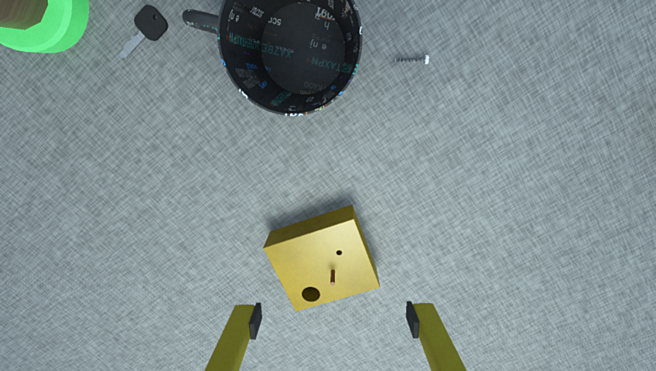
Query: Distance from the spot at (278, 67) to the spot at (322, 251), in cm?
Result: 17 cm
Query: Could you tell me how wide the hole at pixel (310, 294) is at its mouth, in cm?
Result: 2 cm
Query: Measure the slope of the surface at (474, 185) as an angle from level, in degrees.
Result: 0°
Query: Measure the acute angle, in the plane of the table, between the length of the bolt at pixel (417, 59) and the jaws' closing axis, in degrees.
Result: 0°
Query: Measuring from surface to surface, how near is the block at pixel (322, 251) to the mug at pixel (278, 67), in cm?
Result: 11 cm
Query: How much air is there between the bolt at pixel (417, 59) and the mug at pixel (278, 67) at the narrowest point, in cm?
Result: 4 cm
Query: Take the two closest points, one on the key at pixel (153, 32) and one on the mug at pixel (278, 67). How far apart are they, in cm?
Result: 5 cm
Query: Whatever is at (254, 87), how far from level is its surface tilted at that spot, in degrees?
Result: 84°
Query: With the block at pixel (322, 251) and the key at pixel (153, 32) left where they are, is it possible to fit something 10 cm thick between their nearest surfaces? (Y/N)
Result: Y
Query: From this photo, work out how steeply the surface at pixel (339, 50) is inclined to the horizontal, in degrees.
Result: 0°
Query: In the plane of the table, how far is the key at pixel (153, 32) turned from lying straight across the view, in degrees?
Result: 39°
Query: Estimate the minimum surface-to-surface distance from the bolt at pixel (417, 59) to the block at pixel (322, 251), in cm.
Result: 13 cm
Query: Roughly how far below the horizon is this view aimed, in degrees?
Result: 70°
